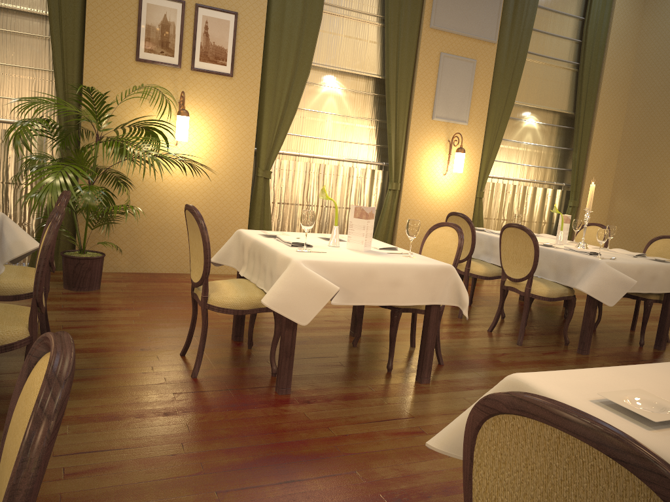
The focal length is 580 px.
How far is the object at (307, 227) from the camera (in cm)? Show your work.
Opposite edges: (305, 207), (305, 251)
True size ≈ 25.5 cm
Apparent size = 251 - 207 = 44 px
Distance from the camera = focal length × true size / apparent size = 580 × 25.5 / 44 = 336.1 cm
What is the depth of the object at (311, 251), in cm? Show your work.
Opposite edges: (296, 249), (326, 251)
True size ≈ 17.2 cm
Apparent size = √((326 - 296)² + (251 - 249)²) = 30 px
Distance from the camera = focal length × true size / apparent size = 580 × 17.2 / 30 = 332.5 cm
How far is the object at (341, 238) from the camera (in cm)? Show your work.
Opposite edges: (318, 237), (347, 237)
True size ≈ 19.3 cm
Apparent size = 347 - 318 = 29 px
Distance from the camera = focal length × true size / apparent size = 580 × 19.3 / 29 = 386.0 cm
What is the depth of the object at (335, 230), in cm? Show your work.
Opposite edges: (323, 186), (334, 246)
True size ≈ 38.3 cm
Apparent size = √((334 - 323)² + (246 - 186)²) = 61 px
Distance from the camera = focal length × true size / apparent size = 580 × 38.3 / 61 = 364.2 cm
